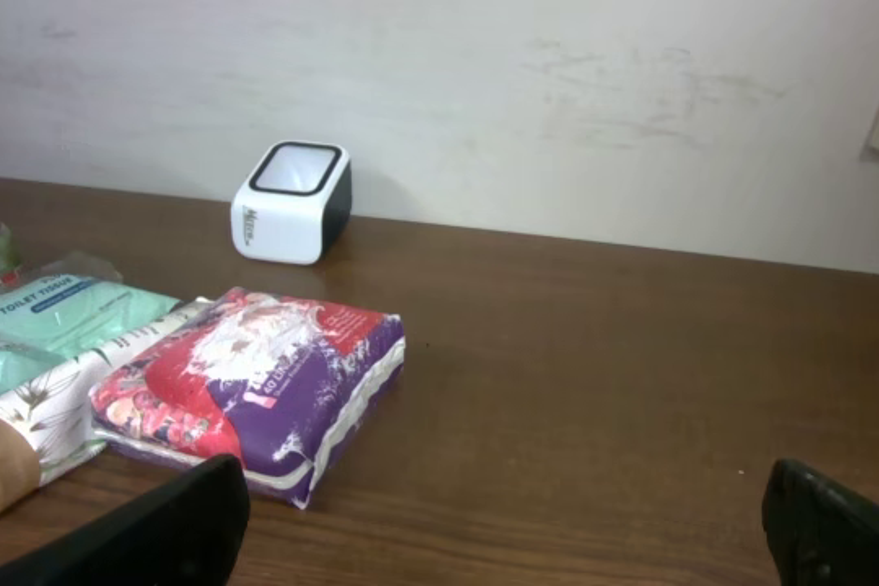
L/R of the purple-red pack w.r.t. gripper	left
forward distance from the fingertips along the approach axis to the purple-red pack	15.5 cm
